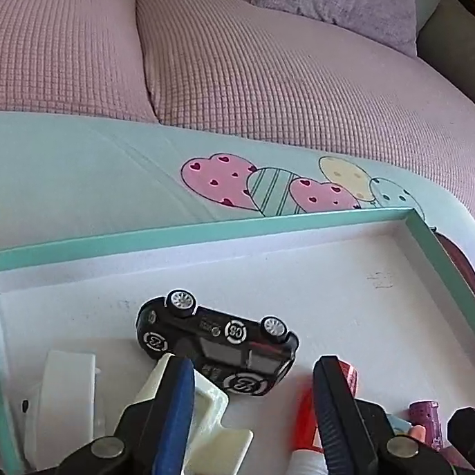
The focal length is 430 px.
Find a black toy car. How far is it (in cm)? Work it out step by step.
Location: (245, 357)
Opposite edges: (137, 320), (291, 366)
Span in pixels = sqrt((291 - 137)^2 + (366 - 320)^2) = 161 px
Actual span: about 7.1 cm
Distance from the camera = focal length * actual span / span in pixels = 430 * 7.1 / 161 = 19.0 cm
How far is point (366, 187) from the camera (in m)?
0.362
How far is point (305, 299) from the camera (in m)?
0.250
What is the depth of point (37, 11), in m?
0.376
